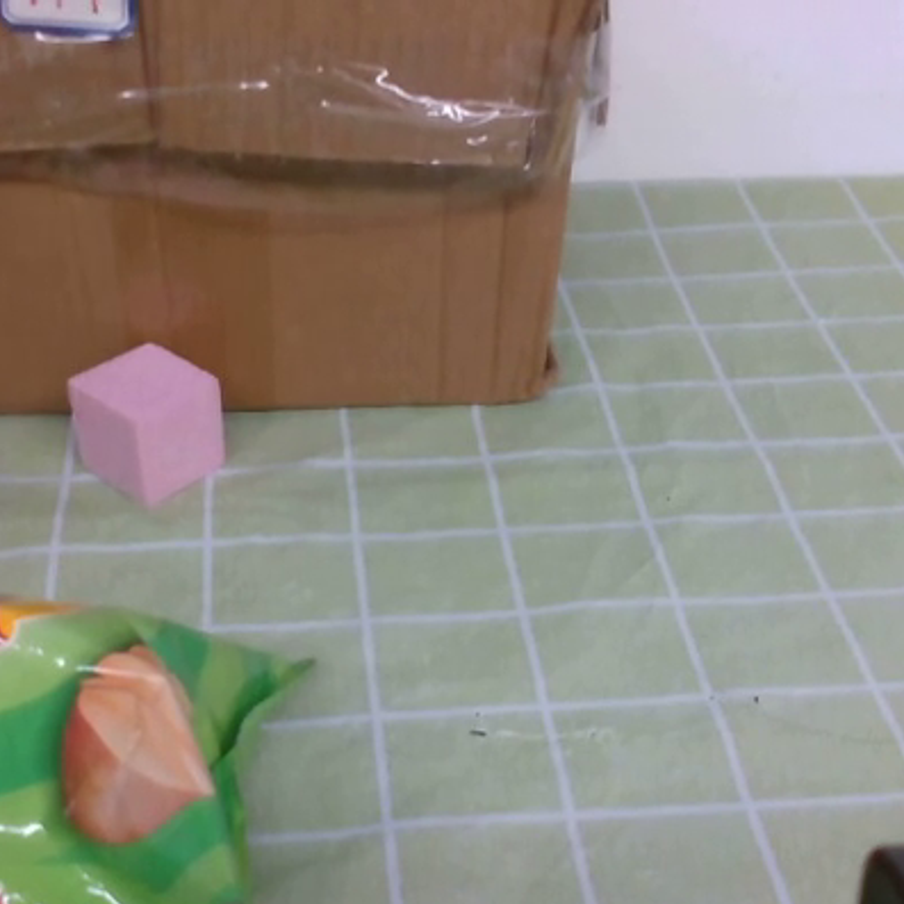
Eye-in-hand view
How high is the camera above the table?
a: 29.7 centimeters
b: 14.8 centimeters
a
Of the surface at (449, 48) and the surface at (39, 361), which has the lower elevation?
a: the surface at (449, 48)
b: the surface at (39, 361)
b
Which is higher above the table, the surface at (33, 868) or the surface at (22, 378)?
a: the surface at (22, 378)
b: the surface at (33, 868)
b
